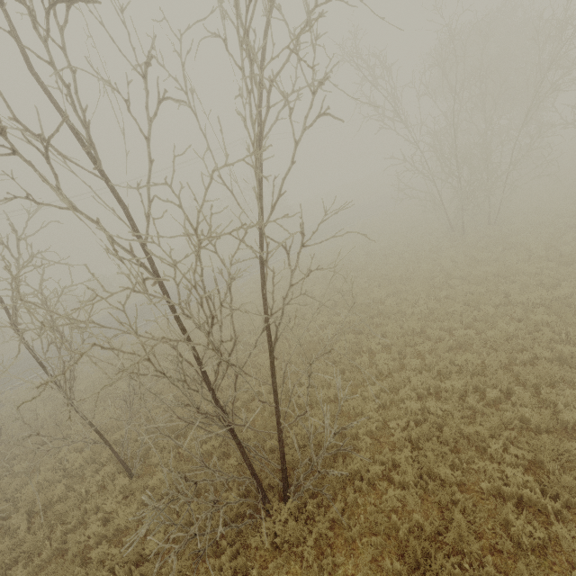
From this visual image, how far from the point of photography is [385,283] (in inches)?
568

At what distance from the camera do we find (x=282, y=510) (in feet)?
20.6

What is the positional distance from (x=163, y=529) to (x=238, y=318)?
11.4 meters

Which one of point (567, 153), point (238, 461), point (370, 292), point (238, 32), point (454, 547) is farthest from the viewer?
point (567, 153)

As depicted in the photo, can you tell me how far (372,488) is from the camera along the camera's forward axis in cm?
674

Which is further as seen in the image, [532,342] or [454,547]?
[532,342]

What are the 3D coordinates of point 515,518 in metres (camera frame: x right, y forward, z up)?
(4.12, 5.22, -4.18)

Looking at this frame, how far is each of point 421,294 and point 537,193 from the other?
53.8ft

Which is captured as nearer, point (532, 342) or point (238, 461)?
point (238, 461)

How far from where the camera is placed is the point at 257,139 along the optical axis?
4816mm

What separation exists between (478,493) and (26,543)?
1140 cm

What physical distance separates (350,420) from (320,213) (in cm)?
3476

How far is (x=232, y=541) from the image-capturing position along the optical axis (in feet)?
21.2

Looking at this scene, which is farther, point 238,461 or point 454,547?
point 238,461

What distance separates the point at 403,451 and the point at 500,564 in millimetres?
2320

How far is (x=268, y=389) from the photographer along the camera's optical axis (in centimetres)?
1060

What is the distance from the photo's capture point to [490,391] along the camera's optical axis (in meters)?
7.78

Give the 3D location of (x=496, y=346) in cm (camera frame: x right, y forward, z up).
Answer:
(671, 927, -190)

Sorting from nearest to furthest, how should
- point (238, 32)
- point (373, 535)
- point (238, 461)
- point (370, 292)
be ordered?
point (238, 32) < point (373, 535) < point (238, 461) < point (370, 292)

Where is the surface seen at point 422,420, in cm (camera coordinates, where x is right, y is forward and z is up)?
(360, 771, -355)

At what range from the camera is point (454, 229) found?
18516mm

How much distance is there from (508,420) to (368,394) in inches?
135

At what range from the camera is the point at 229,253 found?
3384 centimetres
